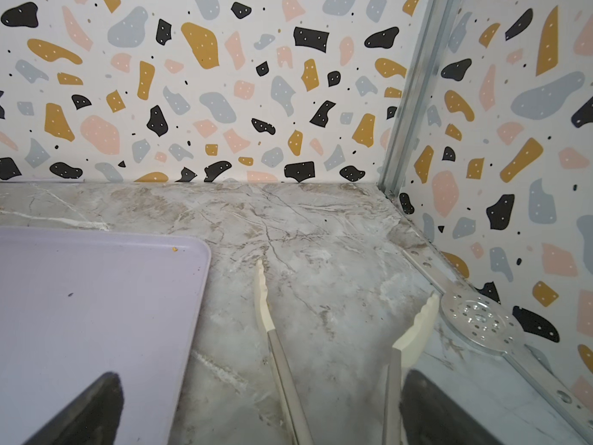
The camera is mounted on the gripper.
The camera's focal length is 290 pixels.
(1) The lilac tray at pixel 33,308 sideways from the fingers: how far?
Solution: Left by 198 millimeters
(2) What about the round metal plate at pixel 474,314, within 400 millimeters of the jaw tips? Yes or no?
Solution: Yes
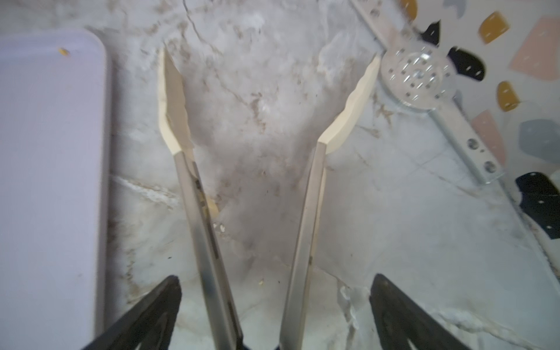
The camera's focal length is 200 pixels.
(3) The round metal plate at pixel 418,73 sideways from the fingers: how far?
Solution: Right by 130 millimeters
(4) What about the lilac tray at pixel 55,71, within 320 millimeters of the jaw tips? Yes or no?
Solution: Yes
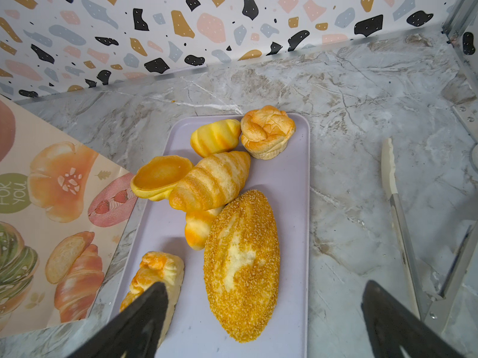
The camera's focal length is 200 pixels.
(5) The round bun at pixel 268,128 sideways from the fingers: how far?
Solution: Right by 9 millimeters
